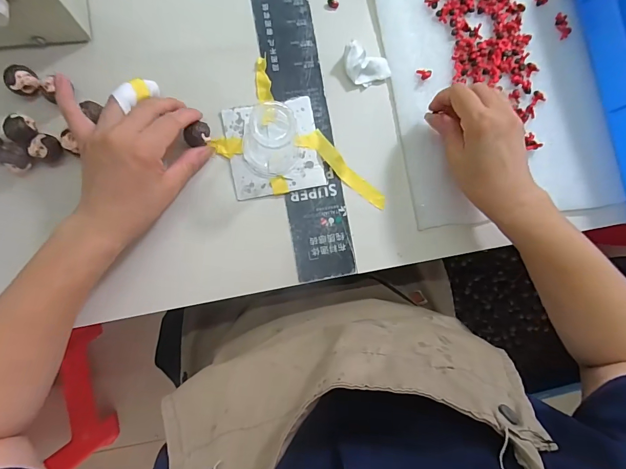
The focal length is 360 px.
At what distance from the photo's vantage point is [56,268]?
0.891ft

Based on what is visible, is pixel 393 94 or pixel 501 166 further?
pixel 393 94

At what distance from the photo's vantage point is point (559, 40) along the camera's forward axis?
40.0 cm

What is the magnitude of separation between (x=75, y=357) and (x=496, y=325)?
1.111 meters

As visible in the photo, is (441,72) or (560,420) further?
(441,72)

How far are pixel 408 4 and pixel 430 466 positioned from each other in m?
0.417

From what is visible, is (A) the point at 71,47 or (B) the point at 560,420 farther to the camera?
(A) the point at 71,47

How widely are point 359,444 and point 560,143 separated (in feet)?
1.246

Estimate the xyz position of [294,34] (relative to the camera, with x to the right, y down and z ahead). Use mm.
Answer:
(-19, -208, 374)

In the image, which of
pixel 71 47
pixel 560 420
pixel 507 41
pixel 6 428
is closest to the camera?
pixel 560 420

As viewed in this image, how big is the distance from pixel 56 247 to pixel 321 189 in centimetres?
23.2

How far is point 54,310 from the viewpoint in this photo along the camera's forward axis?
0.920 feet

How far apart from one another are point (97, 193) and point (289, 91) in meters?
0.203

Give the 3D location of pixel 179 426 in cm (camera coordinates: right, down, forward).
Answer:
(-9.0, 12.9, 24.3)

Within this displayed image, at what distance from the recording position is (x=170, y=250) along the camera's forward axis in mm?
344

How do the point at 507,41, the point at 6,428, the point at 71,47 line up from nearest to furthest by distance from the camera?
the point at 6,428
the point at 71,47
the point at 507,41

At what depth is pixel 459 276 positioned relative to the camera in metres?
0.998

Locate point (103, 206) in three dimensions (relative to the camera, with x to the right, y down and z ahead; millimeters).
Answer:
(-163, -22, 280)

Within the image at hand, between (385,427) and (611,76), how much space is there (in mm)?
427

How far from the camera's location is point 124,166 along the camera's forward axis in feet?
0.908

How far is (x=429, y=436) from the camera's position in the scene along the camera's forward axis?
22.1 cm

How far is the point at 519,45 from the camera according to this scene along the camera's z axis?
1.276 feet

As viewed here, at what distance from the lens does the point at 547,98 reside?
15.84 inches
